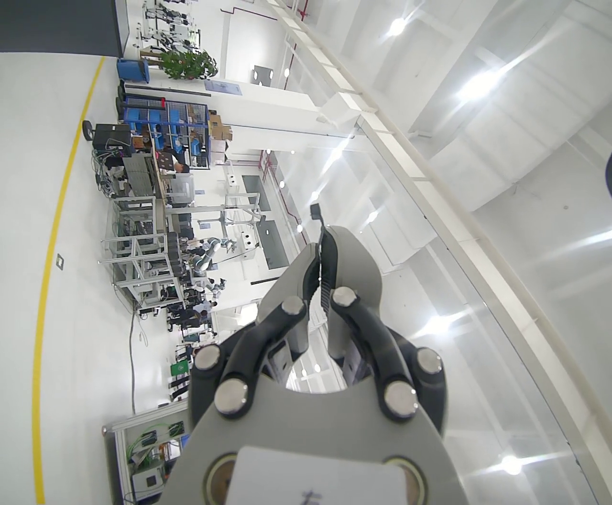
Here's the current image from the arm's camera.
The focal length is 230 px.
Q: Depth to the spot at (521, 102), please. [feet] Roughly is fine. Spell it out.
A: eight feet
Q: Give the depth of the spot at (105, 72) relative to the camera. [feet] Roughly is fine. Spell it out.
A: eleven feet
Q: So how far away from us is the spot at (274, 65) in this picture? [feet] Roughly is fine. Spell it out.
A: twenty-one feet
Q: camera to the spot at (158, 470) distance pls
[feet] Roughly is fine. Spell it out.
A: seven feet
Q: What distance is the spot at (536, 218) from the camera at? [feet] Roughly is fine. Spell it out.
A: nine feet
